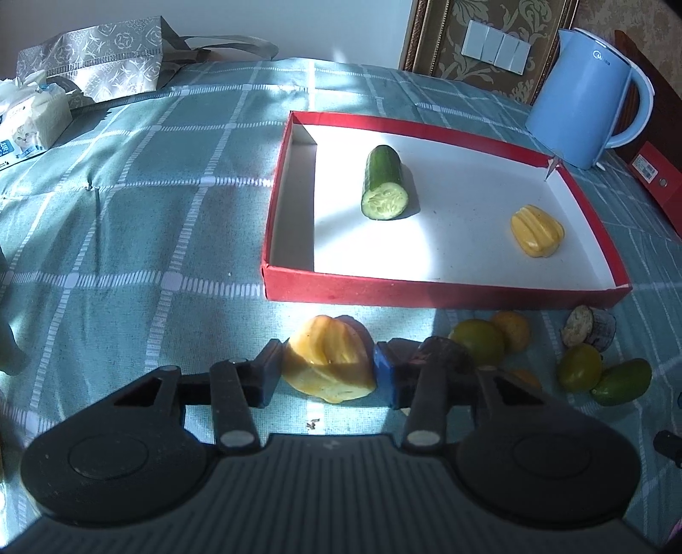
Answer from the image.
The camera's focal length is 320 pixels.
[request] The arm must reach the cut cucumber at (x=384, y=197), starting from the yellow fruit chunk at (x=538, y=233); which direction across the image is that, left or right?
[reply] left
[request] If the camera's near clipping plane were pushed steadily outward, which of the yellow fruit chunk at (x=538, y=233) or the blue kettle at (x=579, y=102) would get clipped first?
[reply] the yellow fruit chunk
[request] Turn the image upside down: which of the blue kettle at (x=579, y=102) or the cut cucumber at (x=384, y=197) would now appear higher?
[reply] the cut cucumber
[request] Sweeping a vertical line from the image's left edge toward its right, would it reach the blue kettle at (x=579, y=102) before the cut cucumber at (x=384, y=197)?
[reply] no
[request] If the cut cucumber at (x=384, y=197) gets picked up only if it is not closer to the camera than the blue kettle at (x=579, y=102), does the cut cucumber at (x=384, y=197) get picked up?
[reply] no
[request] If I poke the yellow fruit chunk at (x=538, y=233) on its left side, will it slide toward the centre of the photo?
[reply] no
